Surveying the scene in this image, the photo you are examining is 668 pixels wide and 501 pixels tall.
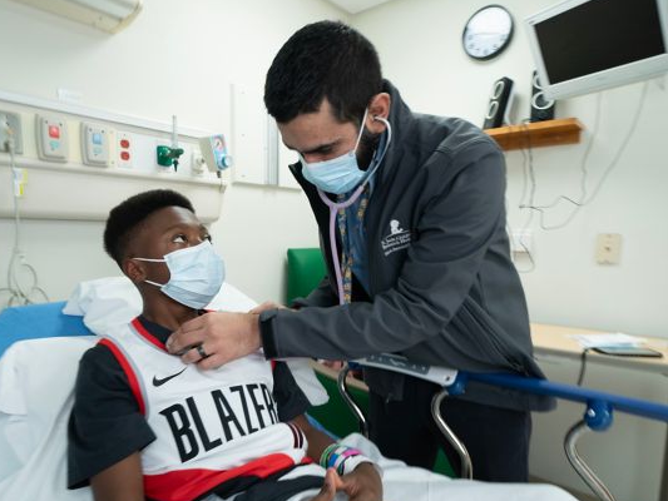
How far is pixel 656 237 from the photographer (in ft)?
7.18

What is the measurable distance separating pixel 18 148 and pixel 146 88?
643 mm

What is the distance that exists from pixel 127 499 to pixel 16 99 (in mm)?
1386

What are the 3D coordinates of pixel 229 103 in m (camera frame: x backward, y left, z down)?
(-2.32, 0.55, -0.75)

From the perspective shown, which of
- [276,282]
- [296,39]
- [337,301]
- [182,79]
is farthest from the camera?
[276,282]

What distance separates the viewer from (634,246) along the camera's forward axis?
223cm

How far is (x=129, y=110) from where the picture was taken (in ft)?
6.04

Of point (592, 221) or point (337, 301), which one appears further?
point (592, 221)

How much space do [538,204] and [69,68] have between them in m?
2.26

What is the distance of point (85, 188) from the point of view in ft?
5.24

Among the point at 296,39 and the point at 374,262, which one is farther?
the point at 374,262

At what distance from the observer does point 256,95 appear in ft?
7.98

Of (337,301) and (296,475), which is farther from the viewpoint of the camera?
(337,301)

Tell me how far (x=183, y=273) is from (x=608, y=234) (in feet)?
6.83

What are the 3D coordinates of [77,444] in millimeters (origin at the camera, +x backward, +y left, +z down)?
(-785, 504, 378)

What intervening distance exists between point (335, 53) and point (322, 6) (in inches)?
87.5

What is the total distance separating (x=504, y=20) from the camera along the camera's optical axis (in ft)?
8.30

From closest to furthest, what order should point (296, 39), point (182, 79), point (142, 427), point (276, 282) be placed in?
point (142, 427), point (296, 39), point (182, 79), point (276, 282)

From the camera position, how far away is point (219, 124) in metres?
2.26

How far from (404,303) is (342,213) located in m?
0.36

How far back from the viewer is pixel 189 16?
212 centimetres

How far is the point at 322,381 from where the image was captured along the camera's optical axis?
2.10m

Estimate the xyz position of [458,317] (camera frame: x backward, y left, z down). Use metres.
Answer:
(-1.07, -0.28, 0.16)
